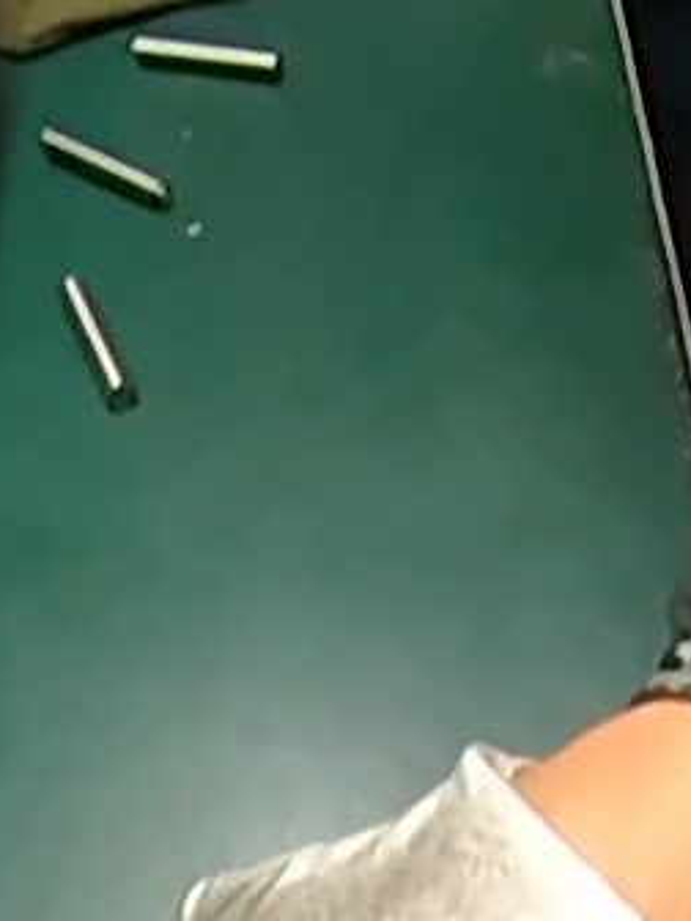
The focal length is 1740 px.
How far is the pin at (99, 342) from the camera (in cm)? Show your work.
Opposite edges: (63, 276), (127, 409)
Real size ≈ 3.8 cm
Apparent size = sqrt((127 - 63)^2 + (409 - 276)^2) = 148 px
Distance = focal length * real size / apparent size = 1740 * 3.8 / 148 = 44.7 cm
